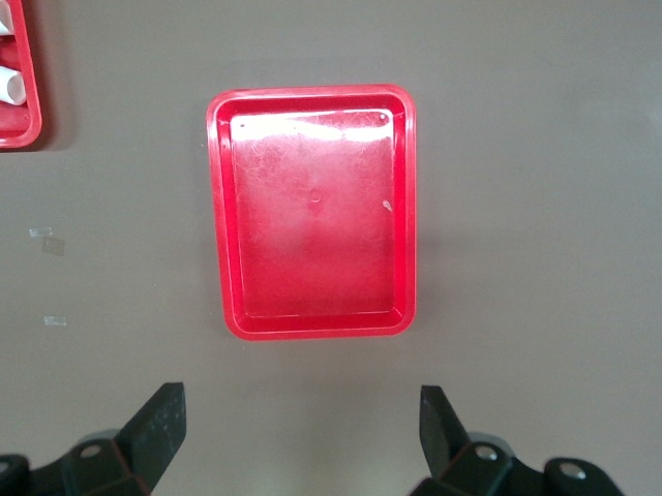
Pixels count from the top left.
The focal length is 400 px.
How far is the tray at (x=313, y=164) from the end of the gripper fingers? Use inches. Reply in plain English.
16.3 in in a straight line.
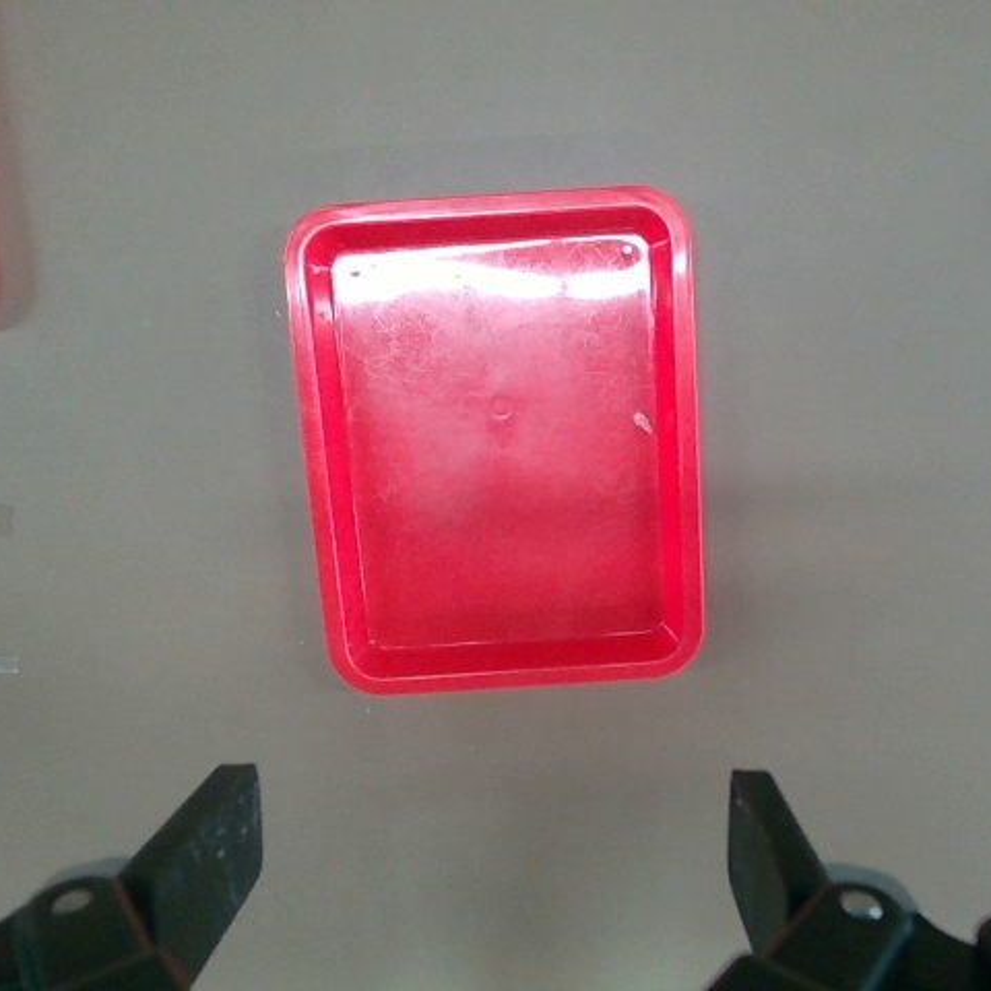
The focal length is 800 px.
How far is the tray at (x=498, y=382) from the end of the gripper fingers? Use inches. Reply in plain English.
16.4 in in a straight line.
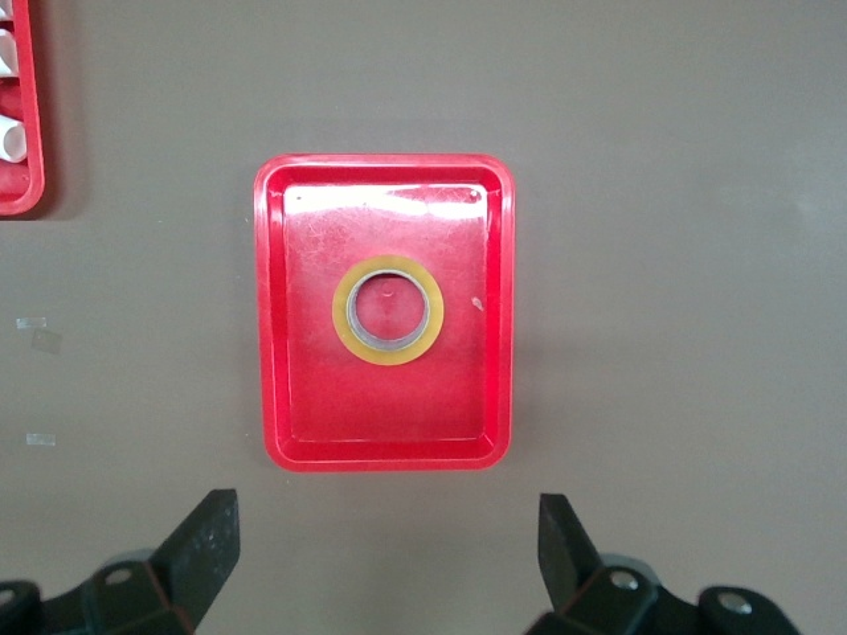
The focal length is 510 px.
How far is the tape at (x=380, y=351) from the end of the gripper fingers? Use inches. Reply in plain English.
13.9 in in a straight line.
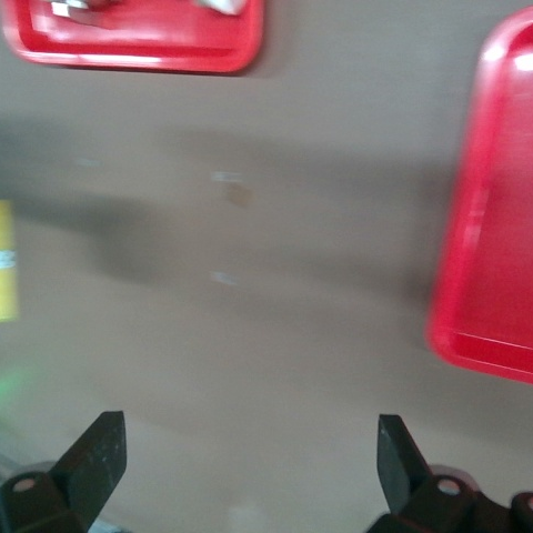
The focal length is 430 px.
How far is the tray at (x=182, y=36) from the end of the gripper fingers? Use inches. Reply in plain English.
17.6 in in a straight line.
